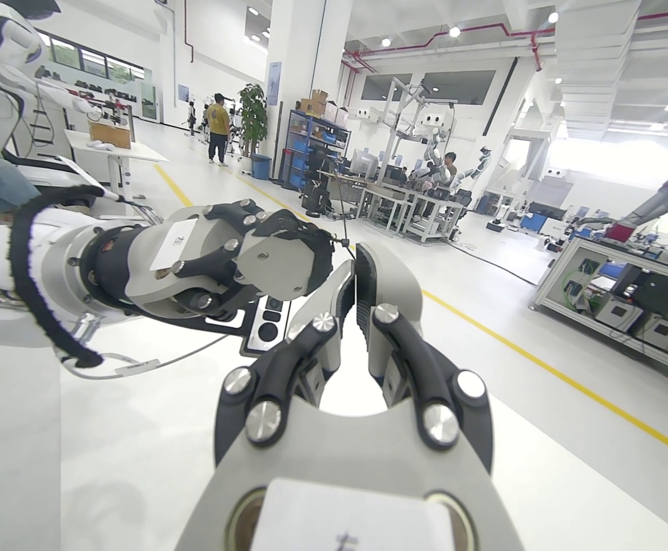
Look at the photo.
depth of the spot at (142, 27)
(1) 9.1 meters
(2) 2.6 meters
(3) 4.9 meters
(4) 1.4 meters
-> 3
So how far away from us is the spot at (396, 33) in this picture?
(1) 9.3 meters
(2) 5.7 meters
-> 2
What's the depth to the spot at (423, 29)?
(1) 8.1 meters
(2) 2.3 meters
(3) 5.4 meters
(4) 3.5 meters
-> 3
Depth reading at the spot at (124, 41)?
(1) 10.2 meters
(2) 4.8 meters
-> 2
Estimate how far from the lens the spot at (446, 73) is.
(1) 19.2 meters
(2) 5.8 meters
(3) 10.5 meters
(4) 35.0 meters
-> 2
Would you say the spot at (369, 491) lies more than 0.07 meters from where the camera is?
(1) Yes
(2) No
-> 2
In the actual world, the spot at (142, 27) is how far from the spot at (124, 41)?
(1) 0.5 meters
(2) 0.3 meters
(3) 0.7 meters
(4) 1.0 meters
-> 1
